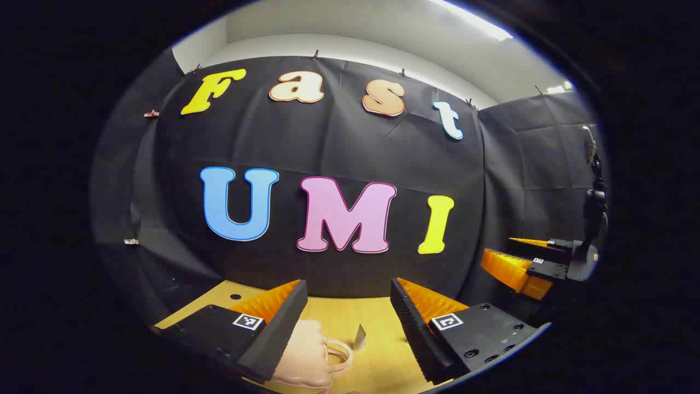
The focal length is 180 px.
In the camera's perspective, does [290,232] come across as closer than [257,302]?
No

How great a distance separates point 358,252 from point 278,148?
55.8 centimetres

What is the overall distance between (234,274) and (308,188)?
0.59 meters

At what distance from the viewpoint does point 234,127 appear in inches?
22.50

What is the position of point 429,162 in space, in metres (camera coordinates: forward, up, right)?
(0.690, 0.183, 0.346)

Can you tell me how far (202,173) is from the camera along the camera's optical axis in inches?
21.54

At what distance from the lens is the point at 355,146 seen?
64.6 cm

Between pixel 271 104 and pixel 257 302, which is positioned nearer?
pixel 257 302

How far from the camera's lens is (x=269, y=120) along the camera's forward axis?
1.976 ft

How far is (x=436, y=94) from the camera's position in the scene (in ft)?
2.35

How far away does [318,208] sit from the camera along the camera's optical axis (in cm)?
63.1

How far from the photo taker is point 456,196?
2.286 feet

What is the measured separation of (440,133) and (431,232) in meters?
0.53

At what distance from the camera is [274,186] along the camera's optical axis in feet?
2.02

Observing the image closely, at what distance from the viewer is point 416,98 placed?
2.314 ft

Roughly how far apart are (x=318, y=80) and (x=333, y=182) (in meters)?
0.55

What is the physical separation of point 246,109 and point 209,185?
0.41 m

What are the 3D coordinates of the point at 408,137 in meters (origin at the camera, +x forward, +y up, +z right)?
(0.691, 0.309, 0.257)

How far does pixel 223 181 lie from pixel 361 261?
66.4cm

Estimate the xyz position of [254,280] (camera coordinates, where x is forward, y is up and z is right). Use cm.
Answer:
(62.4, -41.4, -42.9)
